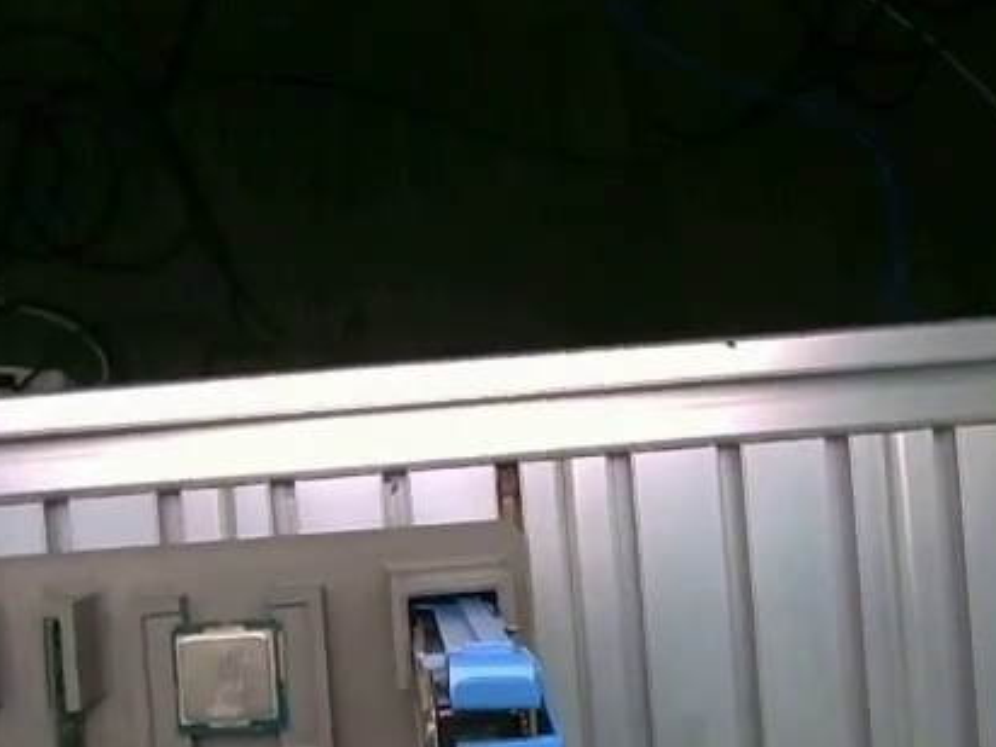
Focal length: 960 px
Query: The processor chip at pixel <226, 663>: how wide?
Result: Roughly 1.3 inches
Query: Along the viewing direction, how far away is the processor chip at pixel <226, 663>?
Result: Roughly 12.5 inches
